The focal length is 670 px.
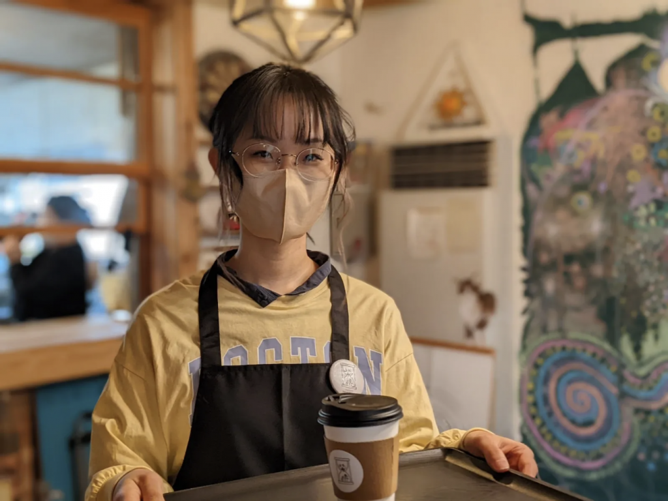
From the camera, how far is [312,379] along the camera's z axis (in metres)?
1.07

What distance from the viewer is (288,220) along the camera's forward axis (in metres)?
1.12

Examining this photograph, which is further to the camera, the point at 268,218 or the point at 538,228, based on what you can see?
the point at 538,228

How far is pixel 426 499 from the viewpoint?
904 millimetres

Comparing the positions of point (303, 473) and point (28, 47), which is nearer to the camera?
point (303, 473)

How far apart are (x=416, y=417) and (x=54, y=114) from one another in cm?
250

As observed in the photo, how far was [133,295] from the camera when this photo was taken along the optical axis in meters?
3.33

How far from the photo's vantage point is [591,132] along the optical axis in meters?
2.80

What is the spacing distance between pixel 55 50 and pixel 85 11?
0.22 m

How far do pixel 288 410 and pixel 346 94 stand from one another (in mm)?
2857

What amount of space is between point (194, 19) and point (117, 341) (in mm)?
1568

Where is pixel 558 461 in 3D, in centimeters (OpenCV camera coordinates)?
(98, 92, 291)

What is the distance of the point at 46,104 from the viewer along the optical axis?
9.75ft

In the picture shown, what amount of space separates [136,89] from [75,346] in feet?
4.33

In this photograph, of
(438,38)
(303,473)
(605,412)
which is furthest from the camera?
(438,38)

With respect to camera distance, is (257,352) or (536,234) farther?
(536,234)

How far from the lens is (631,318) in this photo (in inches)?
107

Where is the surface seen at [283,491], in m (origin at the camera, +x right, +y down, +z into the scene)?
(-0.07, 0.34, 0.93)

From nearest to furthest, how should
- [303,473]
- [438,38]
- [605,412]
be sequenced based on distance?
[303,473], [605,412], [438,38]

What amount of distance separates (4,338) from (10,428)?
1.24 ft

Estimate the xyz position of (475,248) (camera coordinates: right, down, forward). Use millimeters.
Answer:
(645, -7, 3055)

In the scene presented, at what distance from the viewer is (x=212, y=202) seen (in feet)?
10.8

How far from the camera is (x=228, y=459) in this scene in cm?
103
